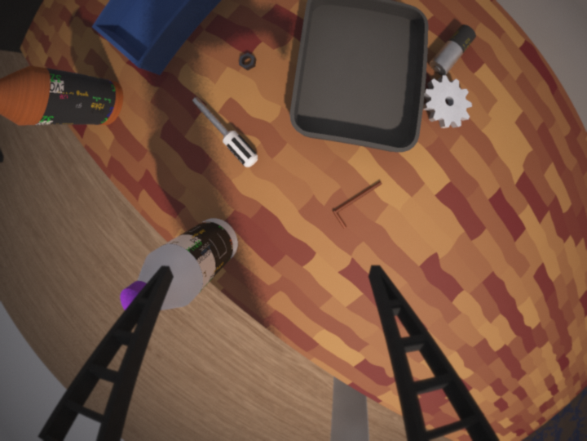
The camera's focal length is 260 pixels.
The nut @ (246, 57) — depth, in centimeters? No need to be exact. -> approximately 24cm
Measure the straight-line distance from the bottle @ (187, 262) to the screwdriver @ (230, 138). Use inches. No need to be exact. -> approximately 5in
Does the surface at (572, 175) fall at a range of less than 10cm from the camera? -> no
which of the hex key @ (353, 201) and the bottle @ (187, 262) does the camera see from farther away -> the hex key
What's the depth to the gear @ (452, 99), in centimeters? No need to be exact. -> approximately 21cm
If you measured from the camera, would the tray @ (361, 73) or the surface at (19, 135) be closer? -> the tray @ (361, 73)
